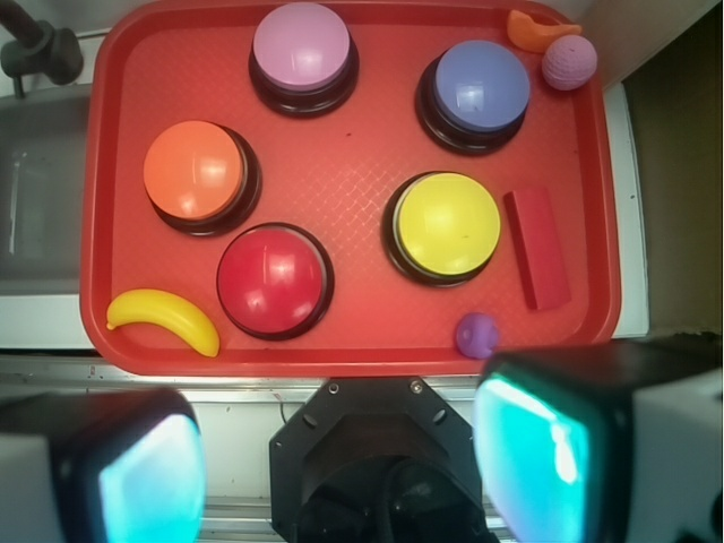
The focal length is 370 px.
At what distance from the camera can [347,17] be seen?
0.294 m

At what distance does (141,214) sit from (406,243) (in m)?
0.205

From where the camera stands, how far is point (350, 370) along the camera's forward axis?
27.0 cm

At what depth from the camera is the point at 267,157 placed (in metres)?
0.290

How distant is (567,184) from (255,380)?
0.289 m

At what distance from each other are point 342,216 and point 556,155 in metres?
0.180

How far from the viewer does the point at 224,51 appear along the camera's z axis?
0.968ft

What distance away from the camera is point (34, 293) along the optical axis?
28.5 centimetres

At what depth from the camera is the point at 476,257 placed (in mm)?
253

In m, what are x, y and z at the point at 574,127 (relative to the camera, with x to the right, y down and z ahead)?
(0.189, -0.123, 0.294)

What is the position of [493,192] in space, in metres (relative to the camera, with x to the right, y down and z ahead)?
(0.118, -0.066, 0.290)

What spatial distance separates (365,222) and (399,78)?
0.398 feet

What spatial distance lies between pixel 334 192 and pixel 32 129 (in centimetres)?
26.7

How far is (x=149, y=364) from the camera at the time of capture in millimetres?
266

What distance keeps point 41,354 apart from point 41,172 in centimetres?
15.0

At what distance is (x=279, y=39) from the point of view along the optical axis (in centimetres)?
26.2

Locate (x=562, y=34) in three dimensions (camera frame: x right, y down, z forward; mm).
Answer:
(176, -195, 279)

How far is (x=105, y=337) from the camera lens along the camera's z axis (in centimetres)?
26.5
